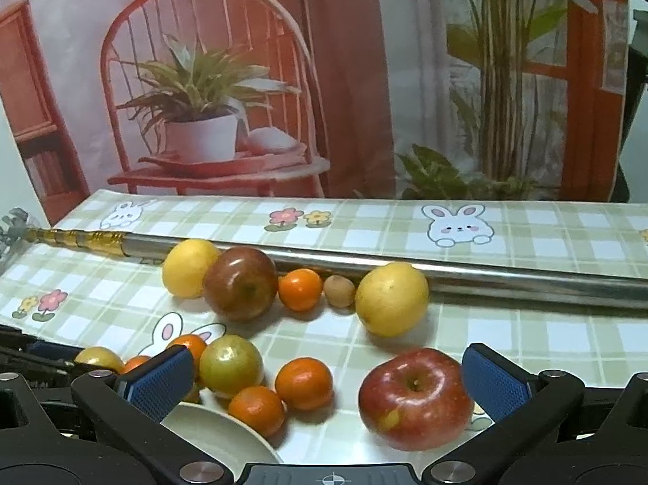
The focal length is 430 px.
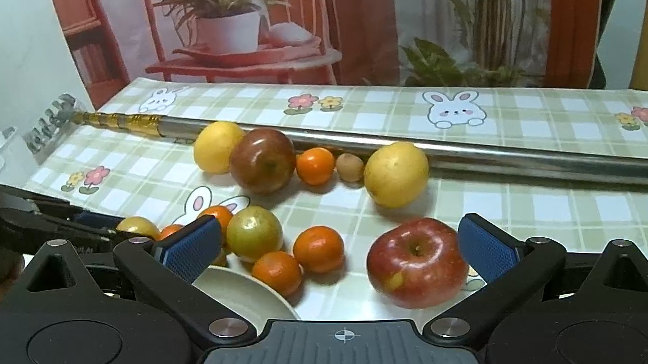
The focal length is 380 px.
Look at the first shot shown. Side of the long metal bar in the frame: right.
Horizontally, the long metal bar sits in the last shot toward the right.
